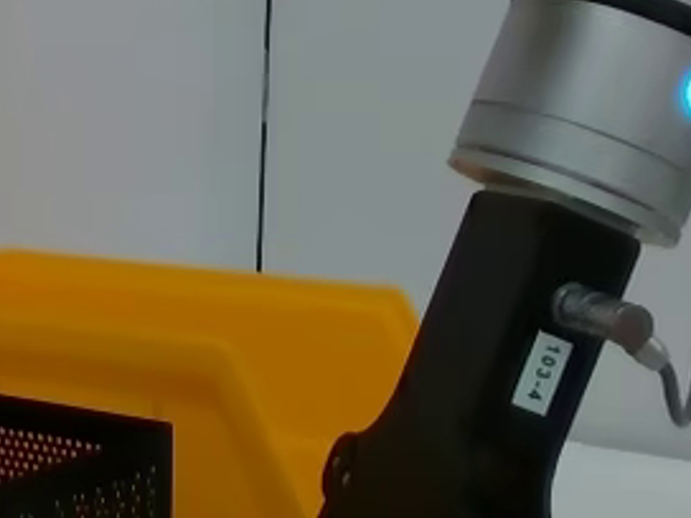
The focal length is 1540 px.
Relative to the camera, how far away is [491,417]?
12.89 inches

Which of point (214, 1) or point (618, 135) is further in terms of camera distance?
point (214, 1)

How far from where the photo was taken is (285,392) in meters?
0.581

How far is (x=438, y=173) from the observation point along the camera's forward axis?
0.888 metres

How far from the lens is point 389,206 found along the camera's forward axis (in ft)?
2.955

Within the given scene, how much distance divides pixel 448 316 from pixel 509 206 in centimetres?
2.7

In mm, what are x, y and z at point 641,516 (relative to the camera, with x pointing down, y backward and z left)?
(118, -729, -134)

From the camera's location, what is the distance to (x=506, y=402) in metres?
0.328

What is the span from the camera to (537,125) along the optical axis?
326 millimetres

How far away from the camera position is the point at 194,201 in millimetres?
867

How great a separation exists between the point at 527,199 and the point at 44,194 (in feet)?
1.471

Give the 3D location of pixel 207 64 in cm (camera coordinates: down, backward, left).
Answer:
(-10.9, -86.3, 7.7)

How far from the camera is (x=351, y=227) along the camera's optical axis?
0.911 metres

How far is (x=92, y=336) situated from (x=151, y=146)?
36.8cm

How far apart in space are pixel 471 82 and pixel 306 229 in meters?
0.132

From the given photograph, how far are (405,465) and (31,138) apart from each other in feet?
1.420

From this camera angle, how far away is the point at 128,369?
1.514 ft

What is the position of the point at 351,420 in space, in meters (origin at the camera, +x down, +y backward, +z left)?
(0.059, -0.572, -0.002)

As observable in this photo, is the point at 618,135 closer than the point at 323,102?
Yes

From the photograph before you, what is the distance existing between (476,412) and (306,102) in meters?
0.600
